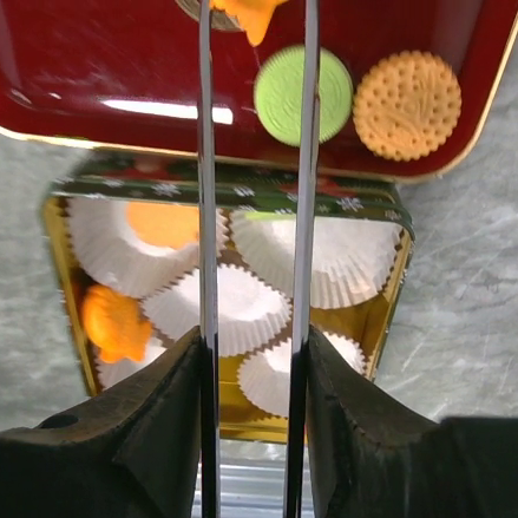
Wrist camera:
- The tan cookie near column 408, row 99: how wide? Answer in a sentence.
- The estimated width of the tan cookie near column 408, row 99 is 0.047 metres.
- I'd like to know the distance between the tan cookie near column 408, row 99 and the green round near column 277, row 97. Answer in a sentence.
- Measured point to point, the tan cookie near column 408, row 99 and the green round near column 277, row 97 are 0.059 metres apart.
